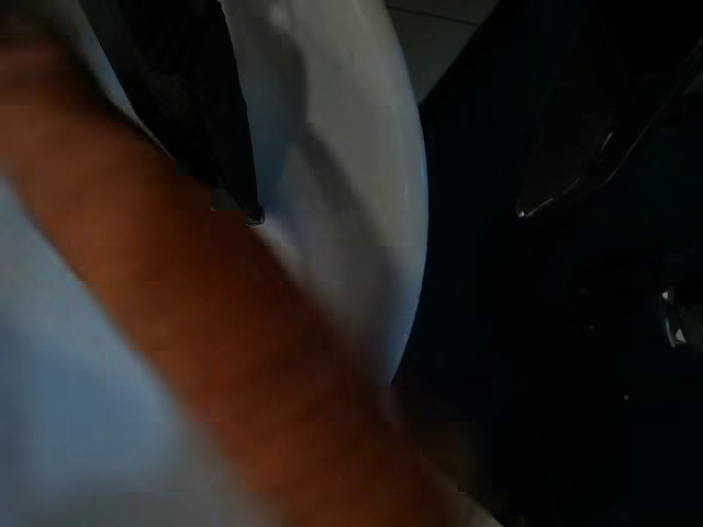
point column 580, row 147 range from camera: 8.3 centimeters.
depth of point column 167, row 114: 7.4 centimeters.
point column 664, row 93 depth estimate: 6.9 centimeters.
